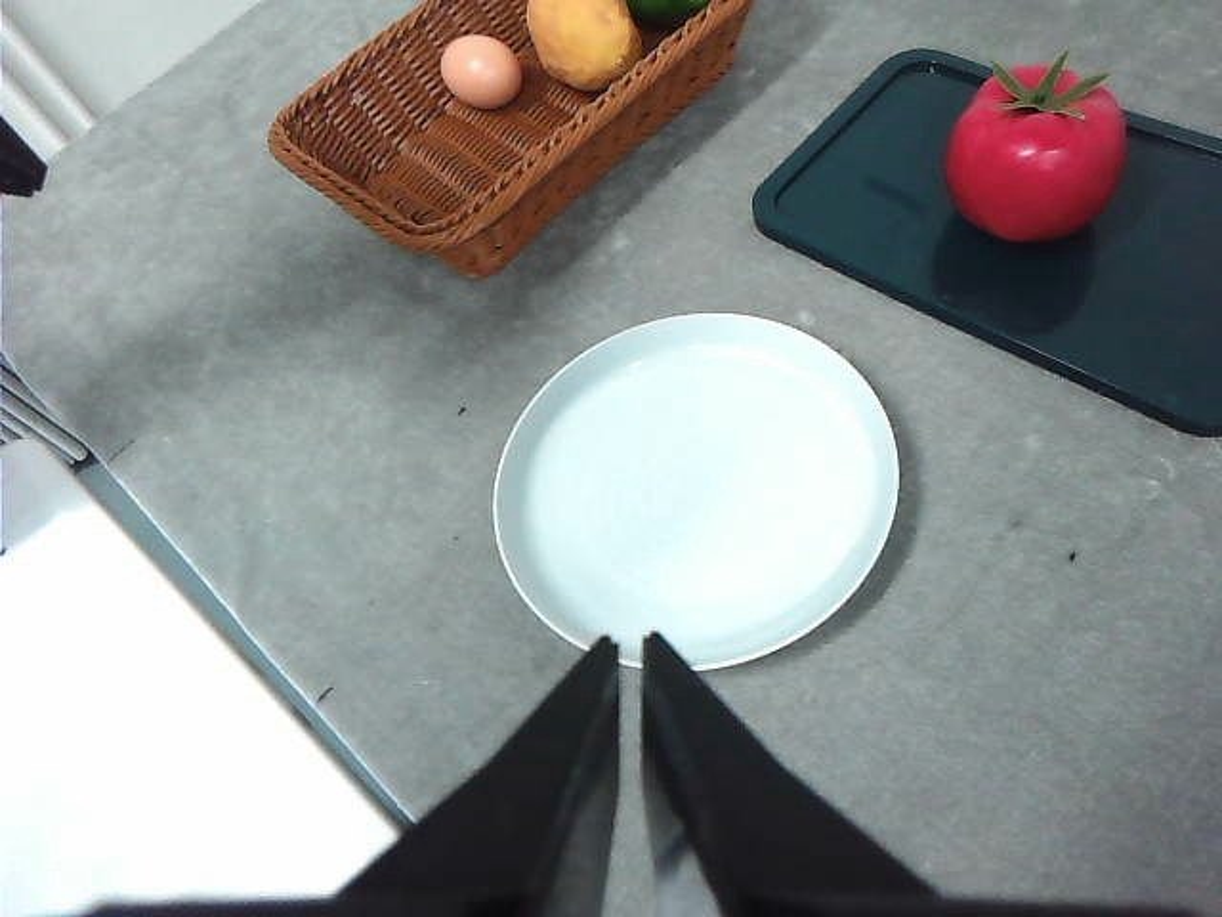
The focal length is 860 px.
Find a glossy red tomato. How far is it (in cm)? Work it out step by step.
Position in the image: (1035, 155)
Endpoints: (965, 108), (1112, 193)
Apparent size = √((1112 - 965)² + (193 - 108)²) = 170 px
Real size ≈ 7.7 cm
Distance = focal length · real size / apparent size = 860 · 7.7 / 170 = 39.0 cm
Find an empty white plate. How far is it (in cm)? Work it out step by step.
Position in the image: (697, 488)
Endpoints: (502, 451), (892, 524)
Apparent size = √((892 - 502)² + (524 - 451)²) = 397 px
Real size ≈ 18.5 cm
Distance = focal length · real size / apparent size = 860 · 18.5 / 397 = 40.1 cm
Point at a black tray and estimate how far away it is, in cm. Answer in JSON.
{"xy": [1127, 316], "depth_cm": 39.8}
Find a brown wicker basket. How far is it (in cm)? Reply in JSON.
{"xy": [487, 161], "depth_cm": 55.4}
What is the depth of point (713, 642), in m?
0.360
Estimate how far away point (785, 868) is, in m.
0.069
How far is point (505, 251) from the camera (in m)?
0.503
